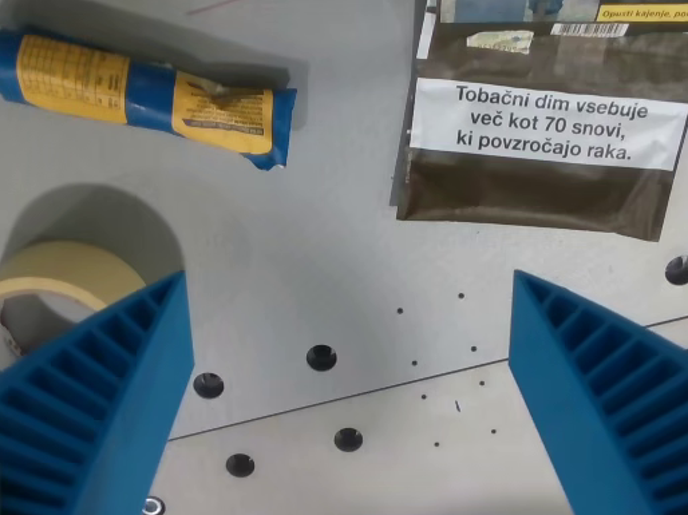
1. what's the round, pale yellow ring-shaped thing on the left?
a roll of masking tape
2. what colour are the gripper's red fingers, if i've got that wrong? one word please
blue
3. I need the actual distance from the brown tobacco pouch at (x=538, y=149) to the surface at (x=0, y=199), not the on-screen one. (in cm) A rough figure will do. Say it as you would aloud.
twenty-nine centimetres
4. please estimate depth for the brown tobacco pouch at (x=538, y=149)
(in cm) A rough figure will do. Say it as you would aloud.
forty-two centimetres
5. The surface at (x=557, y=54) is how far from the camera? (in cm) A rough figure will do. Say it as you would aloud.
forty centimetres
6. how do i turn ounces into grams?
multiply the ounces by about 28.35 to get grams.
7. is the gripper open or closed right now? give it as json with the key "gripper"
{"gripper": "open"}
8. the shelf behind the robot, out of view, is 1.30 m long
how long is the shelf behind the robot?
1.30 m
